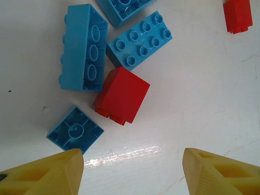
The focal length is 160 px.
Of the spot at column 20, row 161 and the spot at column 100, row 187, is the latter farther from the camera?
A) No
B) Yes

B

What is the depth value of the red brick seen at column 122, row 95?
A) 13 cm
B) 7 cm
C) 4 cm

A

I'd like the distance from the camera to the spot at column 66, row 50.
A) 12 cm
B) 4 cm
C) 7 cm

A

please estimate depth for the spot at column 15, row 139
A) 13 cm
B) 6 cm
C) 3 cm

A

quick check: the spot at column 76, row 135 or the spot at column 246, row 160 closer to cam?
A) the spot at column 76, row 135
B) the spot at column 246, row 160

A

Could you tell me how far apart the spot at column 100, row 187 and the red brick seen at column 122, row 95 really are?
A) 20 cm
B) 88 cm
C) 10 cm
D) 42 cm

C

